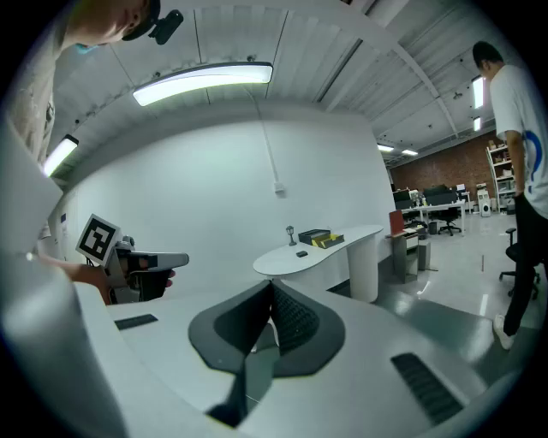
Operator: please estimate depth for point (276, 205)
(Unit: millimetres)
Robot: 1284 millimetres
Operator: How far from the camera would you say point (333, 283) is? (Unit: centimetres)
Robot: 139.5 centimetres
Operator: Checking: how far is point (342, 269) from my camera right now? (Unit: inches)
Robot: 56.4 inches
